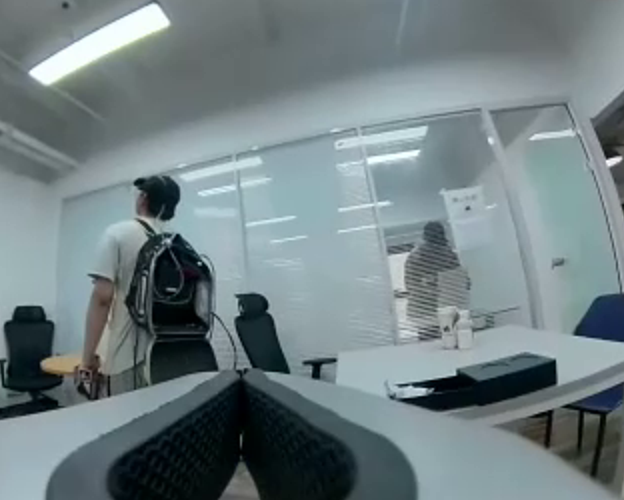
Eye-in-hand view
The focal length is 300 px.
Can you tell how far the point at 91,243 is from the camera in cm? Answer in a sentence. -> Its depth is about 248 centimeters.
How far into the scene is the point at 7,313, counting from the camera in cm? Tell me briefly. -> Roughly 194 centimeters.
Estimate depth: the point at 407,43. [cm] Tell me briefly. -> 244 centimeters from the camera.
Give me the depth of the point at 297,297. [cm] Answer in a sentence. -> It's 226 centimeters away.
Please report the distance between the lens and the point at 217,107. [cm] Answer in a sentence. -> The camera is 253 centimeters from the point at 217,107.
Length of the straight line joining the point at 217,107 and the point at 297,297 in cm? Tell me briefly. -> ~188 centimeters
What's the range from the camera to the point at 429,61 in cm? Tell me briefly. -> Depth: 241 centimeters.
